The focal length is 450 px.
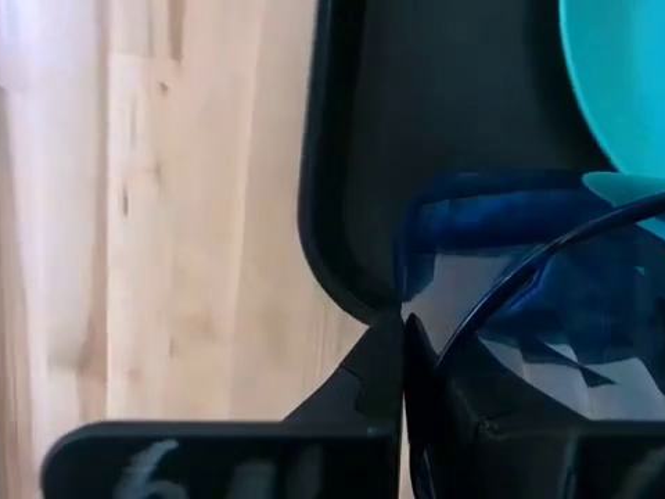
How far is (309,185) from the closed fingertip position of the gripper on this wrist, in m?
0.148

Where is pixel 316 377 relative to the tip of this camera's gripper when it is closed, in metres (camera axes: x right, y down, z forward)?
(-0.029, 0.063, 0.183)

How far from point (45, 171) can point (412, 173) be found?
0.230 meters

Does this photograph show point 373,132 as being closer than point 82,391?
Yes

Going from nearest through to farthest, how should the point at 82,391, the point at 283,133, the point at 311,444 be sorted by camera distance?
the point at 311,444 → the point at 283,133 → the point at 82,391

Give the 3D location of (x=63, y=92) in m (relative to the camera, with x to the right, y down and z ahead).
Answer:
(-0.161, -0.094, 0.282)

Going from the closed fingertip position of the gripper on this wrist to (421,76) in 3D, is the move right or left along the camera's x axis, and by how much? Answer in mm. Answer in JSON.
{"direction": "right", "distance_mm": 29}

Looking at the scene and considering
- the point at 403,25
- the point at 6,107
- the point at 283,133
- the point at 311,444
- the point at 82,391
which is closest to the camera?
the point at 311,444

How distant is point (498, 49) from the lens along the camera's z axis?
22.7 centimetres

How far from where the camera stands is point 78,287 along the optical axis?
0.311 metres

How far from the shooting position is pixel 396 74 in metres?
0.241

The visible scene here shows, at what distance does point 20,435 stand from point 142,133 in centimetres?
24.8

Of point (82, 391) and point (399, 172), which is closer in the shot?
point (399, 172)

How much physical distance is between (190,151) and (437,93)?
14.7 cm

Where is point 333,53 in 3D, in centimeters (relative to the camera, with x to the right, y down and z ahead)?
(0.1, -9.9, 22.8)

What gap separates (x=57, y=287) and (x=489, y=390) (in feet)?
1.062

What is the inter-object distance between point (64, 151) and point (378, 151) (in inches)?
7.70

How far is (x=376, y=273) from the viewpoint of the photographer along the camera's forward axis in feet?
0.874

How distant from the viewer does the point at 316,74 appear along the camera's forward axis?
0.230 meters

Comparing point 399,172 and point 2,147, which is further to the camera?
point 2,147

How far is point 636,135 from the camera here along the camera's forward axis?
204 millimetres

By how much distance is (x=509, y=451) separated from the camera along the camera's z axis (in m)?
0.049

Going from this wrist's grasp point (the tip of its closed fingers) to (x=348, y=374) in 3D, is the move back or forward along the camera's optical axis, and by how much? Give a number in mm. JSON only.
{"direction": "back", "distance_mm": 37}

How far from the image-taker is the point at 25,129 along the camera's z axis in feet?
0.960

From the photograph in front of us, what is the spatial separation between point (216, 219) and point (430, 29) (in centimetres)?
16.3

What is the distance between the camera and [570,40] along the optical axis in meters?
0.185

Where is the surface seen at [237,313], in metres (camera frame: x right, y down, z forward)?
(-0.060, 0.041, 0.292)
